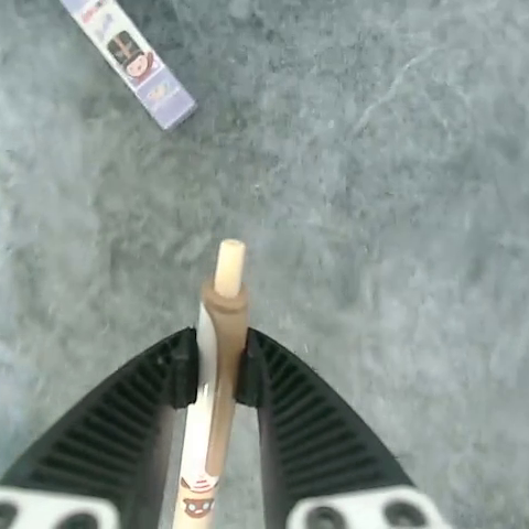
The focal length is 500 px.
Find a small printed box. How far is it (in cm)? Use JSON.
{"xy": [103, 19], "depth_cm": 19.2}
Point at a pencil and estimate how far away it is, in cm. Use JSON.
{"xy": [223, 324], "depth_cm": 12.3}
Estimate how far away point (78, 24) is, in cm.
20.5
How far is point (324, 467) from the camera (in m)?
0.09
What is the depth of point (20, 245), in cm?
22.5
